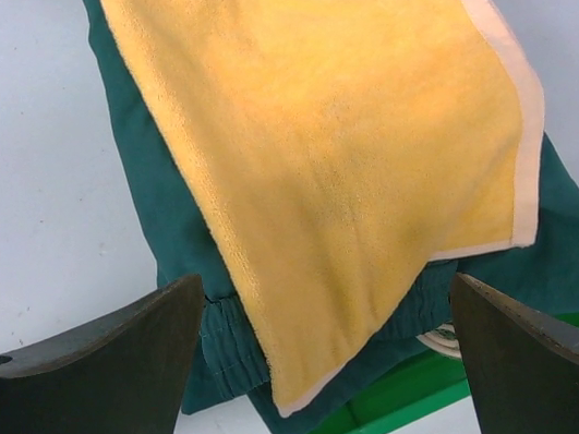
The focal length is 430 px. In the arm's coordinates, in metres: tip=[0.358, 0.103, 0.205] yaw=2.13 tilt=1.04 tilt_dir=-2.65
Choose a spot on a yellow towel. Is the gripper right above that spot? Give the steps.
Yellow towel: at (349, 118)
Going straight down, the gripper lands at: (308, 288)
Error right in the image ≈ 0.025 m
Error up in the image ≈ 0.105 m
Image right, in the arm's axes = (cos(yaw), sin(yaw)) = (cos(2.13), sin(2.13)) = (-0.531, 0.848)
Image up, in the arm's axes = (-sin(yaw), cos(yaw)) = (-0.848, -0.531)
Move = error right × image right + error up × image up = 0.025 × (-0.531, 0.848) + 0.105 × (-0.848, -0.531) = (-0.102, -0.035) m
Goal = tip + move = (0.358, 0.103) + (-0.102, -0.035) = (0.256, 0.068) m
Distance to move = √((-0.102)² + (-0.035)²) = 0.108 m
Lined up (within 0.02 m)? 0.108 ≥ 0.02, so no
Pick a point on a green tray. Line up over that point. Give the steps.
Green tray: at (429, 382)
Going straight down, the gripper lands at: (308, 288)
Error right in the image ≈ 0.086 m
Error up in the image ≈ -0.062 m
Image right, in the arm's axes = (cos(yaw), sin(yaw)) = (cos(2.13), sin(2.13)) = (-0.531, 0.848)
Image up, in the arm's axes = (-sin(yaw), cos(yaw)) = (-0.848, -0.531)
Move = error right × image right + error up × image up = 0.086 × (-0.531, 0.848) + (-0.062) × (-0.848, -0.531) = (0.007, 0.106) m
Goal = tip + move = (0.358, 0.103) + (0.007, 0.106) = (0.365, 0.209) m
Distance to move = √(0.007² + 0.106²) = 0.106 m
Lined up before moving (within 0.02 m)? 0.106 ≥ 0.02, so no
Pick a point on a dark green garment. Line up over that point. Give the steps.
Dark green garment: at (565, 273)
Going straight down, the gripper lands at: (308, 288)
Error right in the image ≈ 0.171 m
Error up in the image ≈ 0.011 m
Image right, in the arm's axes = (cos(yaw), sin(yaw)) = (cos(2.13), sin(2.13)) = (-0.531, 0.848)
Image up, in the arm's axes = (-sin(yaw), cos(yaw)) = (-0.848, -0.531)
Move = error right × image right + error up × image up = 0.171 × (-0.531, 0.848) + 0.011 × (-0.848, -0.531) = (-0.100, 0.139) m
Goal = tip + move = (0.358, 0.103) + (-0.100, 0.139) = (0.258, 0.242) m
Distance to move = √((-0.100)² + 0.139²) = 0.171 m
Lined up before moving (within 0.02 m)? 0.171 ≥ 0.02, so no
